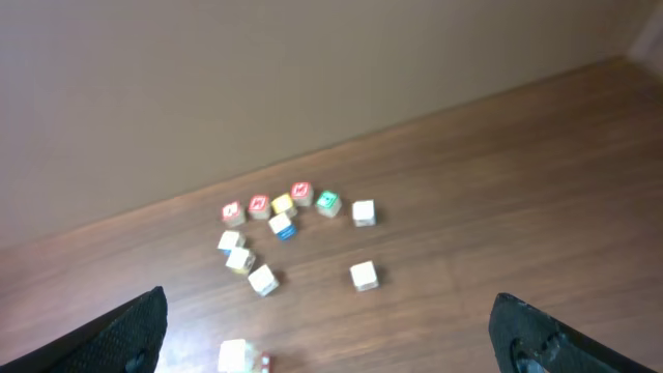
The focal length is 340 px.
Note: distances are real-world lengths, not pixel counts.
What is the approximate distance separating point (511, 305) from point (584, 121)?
67.0 centimetres

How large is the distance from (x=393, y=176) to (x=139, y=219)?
523 mm

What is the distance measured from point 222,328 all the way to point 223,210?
0.205 m

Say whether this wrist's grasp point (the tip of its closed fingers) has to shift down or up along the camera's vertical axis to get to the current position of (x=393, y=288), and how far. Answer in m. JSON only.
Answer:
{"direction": "down", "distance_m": 0.118}

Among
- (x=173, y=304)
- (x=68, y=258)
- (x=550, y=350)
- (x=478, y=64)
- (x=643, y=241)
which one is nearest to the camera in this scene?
(x=550, y=350)

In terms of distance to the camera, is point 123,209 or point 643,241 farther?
point 123,209

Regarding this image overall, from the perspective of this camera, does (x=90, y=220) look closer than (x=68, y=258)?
No

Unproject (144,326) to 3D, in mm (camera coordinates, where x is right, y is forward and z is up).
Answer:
(-46, 84, -35)

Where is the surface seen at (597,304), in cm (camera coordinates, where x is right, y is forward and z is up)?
(34.6, 42.8, -15.3)

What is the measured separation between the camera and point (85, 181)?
0.639 m

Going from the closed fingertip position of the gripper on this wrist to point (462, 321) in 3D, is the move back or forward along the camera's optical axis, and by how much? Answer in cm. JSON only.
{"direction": "forward", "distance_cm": 35.5}

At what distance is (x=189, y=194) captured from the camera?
0.703 metres

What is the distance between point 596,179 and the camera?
0.525 meters

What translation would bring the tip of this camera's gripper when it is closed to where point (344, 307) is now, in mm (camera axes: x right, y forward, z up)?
(24, 401, -145)

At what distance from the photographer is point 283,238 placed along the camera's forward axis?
0.583 metres

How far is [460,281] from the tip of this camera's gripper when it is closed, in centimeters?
44.2

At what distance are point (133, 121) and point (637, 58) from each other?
94.6 cm

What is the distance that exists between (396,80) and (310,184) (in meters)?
0.249

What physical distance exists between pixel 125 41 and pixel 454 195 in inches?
21.64

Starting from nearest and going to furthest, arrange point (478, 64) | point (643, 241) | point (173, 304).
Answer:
1. point (643, 241)
2. point (173, 304)
3. point (478, 64)

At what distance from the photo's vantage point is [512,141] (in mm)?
603

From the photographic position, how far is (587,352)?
0.203ft

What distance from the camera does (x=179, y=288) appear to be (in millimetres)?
576

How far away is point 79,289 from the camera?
24.52 inches

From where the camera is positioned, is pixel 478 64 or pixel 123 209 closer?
pixel 478 64

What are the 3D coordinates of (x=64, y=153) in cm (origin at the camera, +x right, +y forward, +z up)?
(-46.2, 58.3, 5.5)

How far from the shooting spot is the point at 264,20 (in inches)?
18.93
